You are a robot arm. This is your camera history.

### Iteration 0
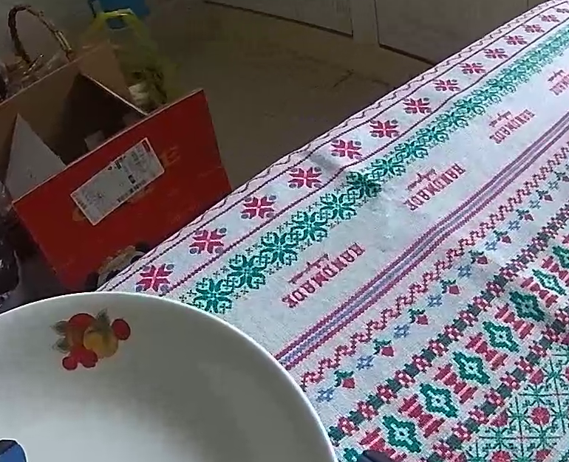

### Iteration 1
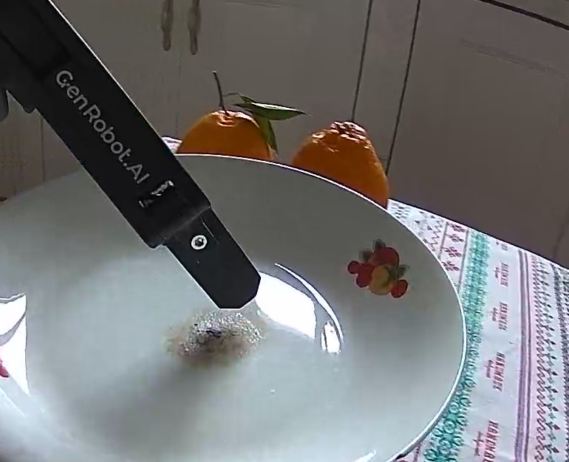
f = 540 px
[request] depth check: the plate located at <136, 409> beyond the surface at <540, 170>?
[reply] No
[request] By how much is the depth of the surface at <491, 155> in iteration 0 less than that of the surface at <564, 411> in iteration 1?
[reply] 40mm
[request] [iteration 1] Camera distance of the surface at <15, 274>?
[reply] 163mm
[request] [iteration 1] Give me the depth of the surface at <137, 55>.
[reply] 1136mm
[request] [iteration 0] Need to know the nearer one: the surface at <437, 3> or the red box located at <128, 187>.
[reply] The red box located at <128, 187>
